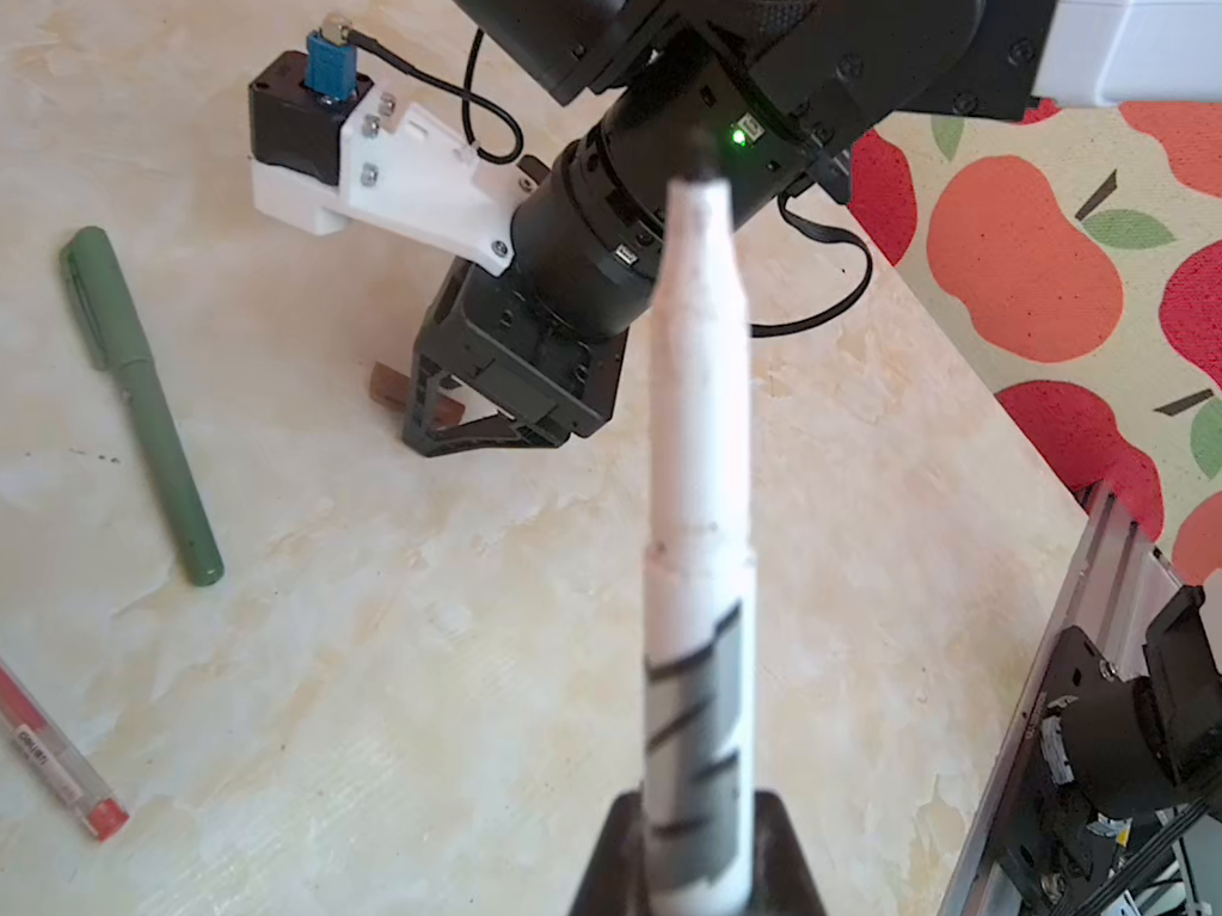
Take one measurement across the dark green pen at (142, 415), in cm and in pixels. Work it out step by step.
Actual size ≈ 13.5 cm
Opposite edges: (78, 232), (201, 584)
Size in the image = √((201 − 78)² + (584 − 232)²) = 373 px
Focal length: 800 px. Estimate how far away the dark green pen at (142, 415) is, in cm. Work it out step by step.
Distance from the camera = focal length × actual size ÷ size in the image = 800 × 13.5 ÷ 373 = 29.0 cm
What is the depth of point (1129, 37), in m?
0.182
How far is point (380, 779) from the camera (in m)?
0.273
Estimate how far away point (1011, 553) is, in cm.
58.5
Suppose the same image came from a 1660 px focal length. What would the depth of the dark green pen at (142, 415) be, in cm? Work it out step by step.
Distance from the camera = focal length × actual size ÷ size in the image = 1660 × 13.5 ÷ 373 = 60.1 cm
